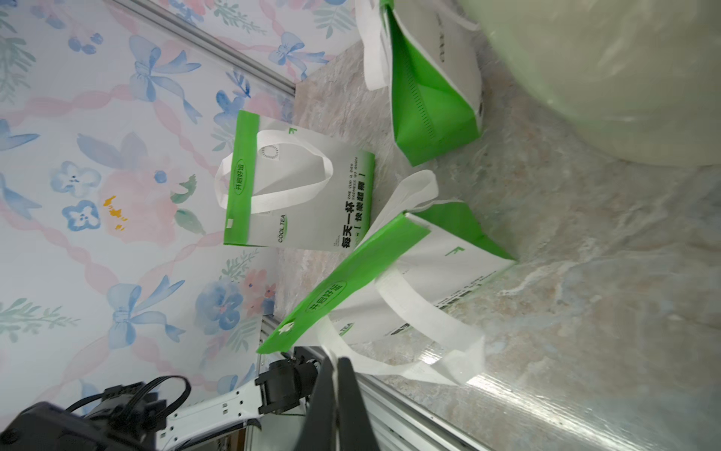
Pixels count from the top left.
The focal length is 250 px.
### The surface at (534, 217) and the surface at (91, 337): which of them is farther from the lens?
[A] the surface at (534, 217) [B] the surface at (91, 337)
[B] the surface at (91, 337)

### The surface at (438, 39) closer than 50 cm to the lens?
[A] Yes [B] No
[A] Yes

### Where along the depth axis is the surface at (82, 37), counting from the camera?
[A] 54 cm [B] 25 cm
[A] 54 cm

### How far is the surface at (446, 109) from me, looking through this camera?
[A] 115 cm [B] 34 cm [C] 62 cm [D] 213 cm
[B] 34 cm

